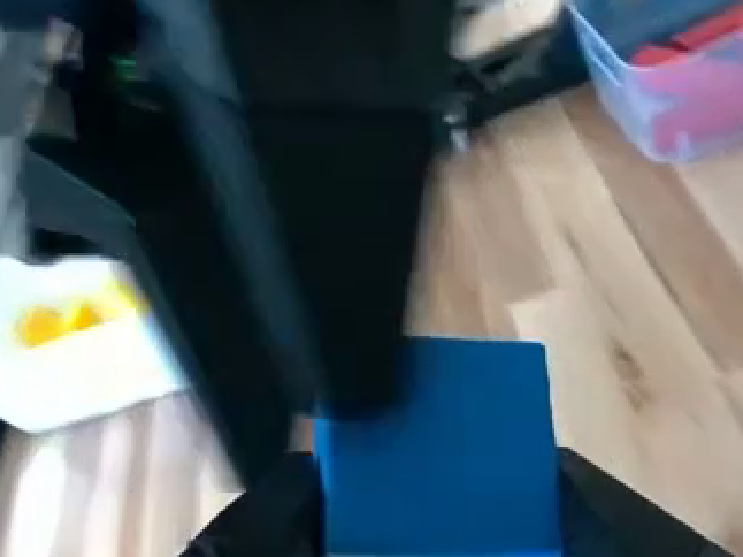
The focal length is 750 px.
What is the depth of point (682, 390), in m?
0.392
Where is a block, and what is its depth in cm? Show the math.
Position in the image: (435, 468)
Edges: (321, 469), (556, 457)
Apparent size = √((556 - 321)² + (469 - 457)²) = 235 px
True size ≈ 3.1 cm
Distance from the camera = focal length · true size / apparent size = 750 · 3.1 / 235 = 9.9 cm
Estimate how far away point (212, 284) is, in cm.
13.0
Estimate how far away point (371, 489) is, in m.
0.093
